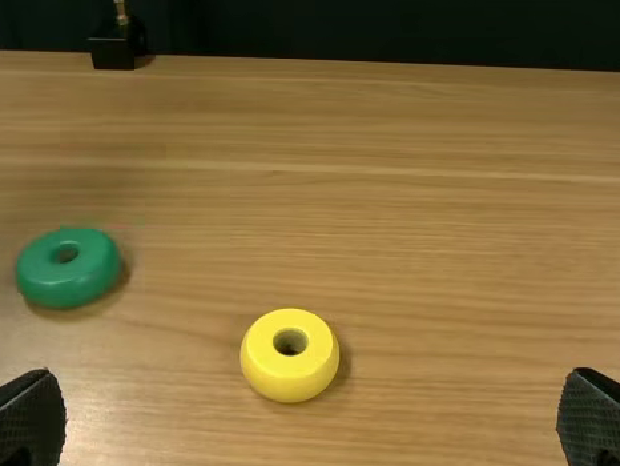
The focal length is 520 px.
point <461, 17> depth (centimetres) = 63
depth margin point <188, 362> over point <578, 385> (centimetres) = 18
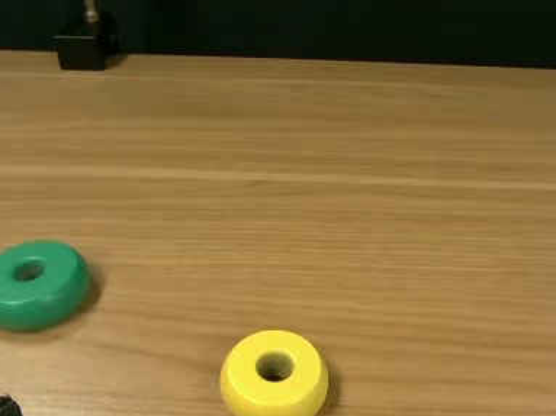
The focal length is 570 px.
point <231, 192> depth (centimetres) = 40
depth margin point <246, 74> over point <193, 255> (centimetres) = 22
